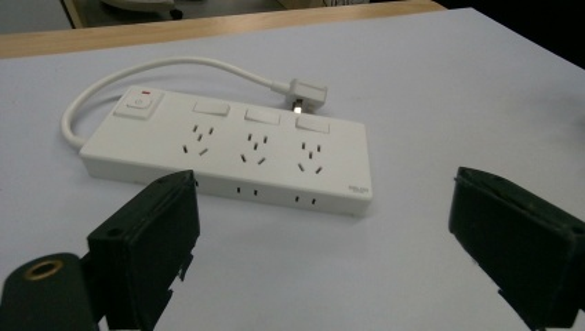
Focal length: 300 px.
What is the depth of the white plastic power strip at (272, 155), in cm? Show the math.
True size ≈ 21.2 cm
Edges: (98, 128), (369, 170)
Apparent size = √((369 - 98)² + (170 - 128)²) = 274 px
Depth = focal length × true size / apparent size = 300 × 21.2 / 274 = 23.2 cm
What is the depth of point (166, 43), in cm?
36.2
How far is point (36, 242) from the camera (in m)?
0.19
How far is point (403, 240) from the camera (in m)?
0.23
